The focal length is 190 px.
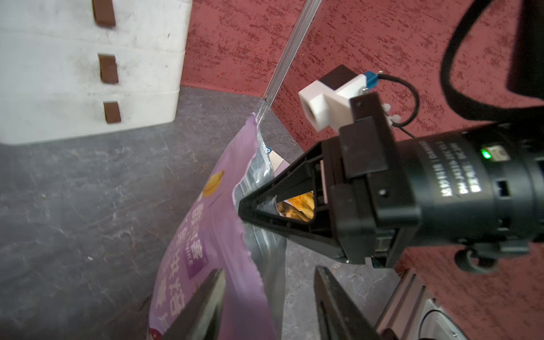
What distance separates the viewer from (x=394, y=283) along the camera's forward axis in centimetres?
45.7

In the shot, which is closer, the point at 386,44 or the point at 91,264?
the point at 91,264

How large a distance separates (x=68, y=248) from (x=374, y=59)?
711 mm

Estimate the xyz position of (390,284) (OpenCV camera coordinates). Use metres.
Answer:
(0.283, 0.254, 0.448)

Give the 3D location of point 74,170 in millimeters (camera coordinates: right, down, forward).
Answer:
(-302, 3, 294)

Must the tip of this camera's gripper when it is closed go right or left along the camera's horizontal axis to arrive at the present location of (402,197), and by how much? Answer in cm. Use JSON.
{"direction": "right", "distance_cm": 4.9}

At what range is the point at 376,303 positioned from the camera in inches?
15.71

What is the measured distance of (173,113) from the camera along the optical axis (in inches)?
17.53

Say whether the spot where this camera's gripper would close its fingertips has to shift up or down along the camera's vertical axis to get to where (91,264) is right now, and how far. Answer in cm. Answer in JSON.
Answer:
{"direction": "down", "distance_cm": 6.1}

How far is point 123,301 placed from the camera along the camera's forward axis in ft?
0.755

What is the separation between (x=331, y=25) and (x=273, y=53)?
206mm

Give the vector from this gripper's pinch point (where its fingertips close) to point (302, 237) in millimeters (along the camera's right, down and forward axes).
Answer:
(20, -11, 22)

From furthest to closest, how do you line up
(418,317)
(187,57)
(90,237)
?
1. (187,57)
2. (418,317)
3. (90,237)

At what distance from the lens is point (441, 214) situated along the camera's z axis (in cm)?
8.7

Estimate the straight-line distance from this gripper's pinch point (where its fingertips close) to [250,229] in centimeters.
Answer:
4.8

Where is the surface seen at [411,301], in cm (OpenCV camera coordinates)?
(32.5, 28.4, 43.7)

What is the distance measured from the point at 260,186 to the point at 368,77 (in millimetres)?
123

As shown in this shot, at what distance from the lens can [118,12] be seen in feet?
0.853

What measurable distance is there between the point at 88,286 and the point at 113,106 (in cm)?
26.3

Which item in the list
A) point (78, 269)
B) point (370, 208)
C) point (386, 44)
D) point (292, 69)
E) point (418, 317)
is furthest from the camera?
point (292, 69)

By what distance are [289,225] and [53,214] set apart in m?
0.323

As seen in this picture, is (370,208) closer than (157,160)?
Yes

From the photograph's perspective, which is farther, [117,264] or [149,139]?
[149,139]

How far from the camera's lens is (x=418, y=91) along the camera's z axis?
45.8cm

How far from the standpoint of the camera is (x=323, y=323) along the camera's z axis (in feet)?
0.276

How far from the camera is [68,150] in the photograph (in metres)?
0.310

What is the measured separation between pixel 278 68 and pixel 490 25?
0.556 metres
